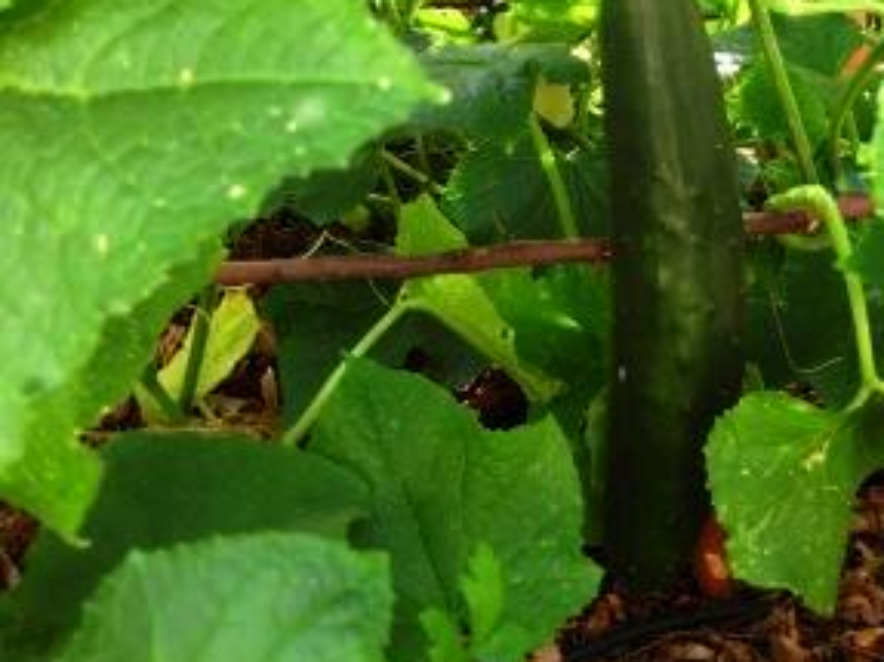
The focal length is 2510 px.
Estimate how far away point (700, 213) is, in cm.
95.6
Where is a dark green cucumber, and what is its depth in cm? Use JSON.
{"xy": [663, 260], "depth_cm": 95.4}
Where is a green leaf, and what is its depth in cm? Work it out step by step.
Location: (790, 491)
Edges: (786, 395), (802, 598)
Span in pixels = √((802 − 786)² + (598 − 395)²) = 204 px
True span ≈ 7.8 cm
Depth = focal length × true span ÷ span in pixels = 2510 × 7.8 ÷ 204 = 96.0 cm
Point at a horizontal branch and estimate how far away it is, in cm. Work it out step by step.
Location: (494, 257)
Edges: (217, 281), (870, 213)
Span in pixels = √((870 − 217)² + (281 − 213)²) = 657 px
True span ≈ 25.7 cm
Depth = focal length × true span ÷ span in pixels = 2510 × 25.7 ÷ 657 = 98.2 cm
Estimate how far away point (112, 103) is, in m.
0.688
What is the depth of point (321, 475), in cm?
87.6
